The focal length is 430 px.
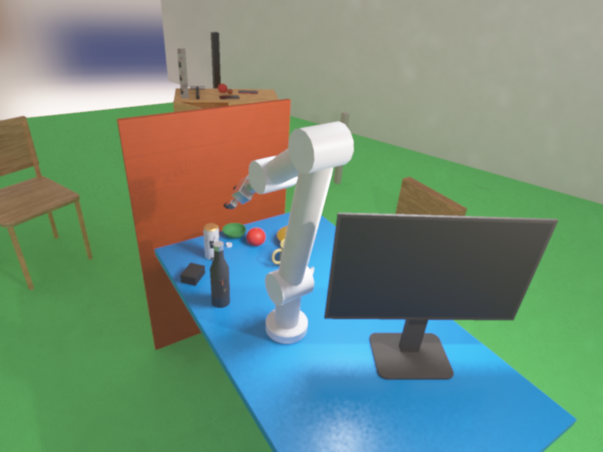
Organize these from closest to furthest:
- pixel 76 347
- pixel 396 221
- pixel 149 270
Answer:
pixel 396 221
pixel 149 270
pixel 76 347

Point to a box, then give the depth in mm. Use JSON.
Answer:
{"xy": [192, 274], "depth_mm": 1471}

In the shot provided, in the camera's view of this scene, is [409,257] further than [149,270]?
No

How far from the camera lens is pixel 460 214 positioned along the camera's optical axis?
2.507 metres

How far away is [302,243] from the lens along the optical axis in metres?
1.087

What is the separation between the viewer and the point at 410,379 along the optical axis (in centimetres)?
120.1

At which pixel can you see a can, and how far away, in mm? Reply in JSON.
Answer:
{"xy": [210, 239], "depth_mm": 1547}

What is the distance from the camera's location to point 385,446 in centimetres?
103.4

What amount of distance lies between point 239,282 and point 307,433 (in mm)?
598

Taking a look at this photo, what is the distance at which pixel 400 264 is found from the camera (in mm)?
1084

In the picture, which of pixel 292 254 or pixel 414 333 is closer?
pixel 292 254

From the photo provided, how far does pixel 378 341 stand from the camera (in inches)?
51.27

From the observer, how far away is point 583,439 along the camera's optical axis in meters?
1.945

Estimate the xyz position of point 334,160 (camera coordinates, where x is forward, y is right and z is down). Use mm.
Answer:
(924, 70, -141)

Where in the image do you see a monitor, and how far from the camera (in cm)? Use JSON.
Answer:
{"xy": [430, 279], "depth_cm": 111.4}

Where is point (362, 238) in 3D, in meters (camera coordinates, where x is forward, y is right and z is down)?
(1.034, 0.147, 0.030)

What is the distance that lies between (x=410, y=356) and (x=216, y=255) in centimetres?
64.4

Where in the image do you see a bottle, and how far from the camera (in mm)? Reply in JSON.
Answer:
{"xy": [219, 278], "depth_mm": 1327}

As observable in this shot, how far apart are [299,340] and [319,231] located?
617 mm

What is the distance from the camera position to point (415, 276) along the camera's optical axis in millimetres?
1106

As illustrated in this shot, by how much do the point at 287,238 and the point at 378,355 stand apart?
1.499 ft
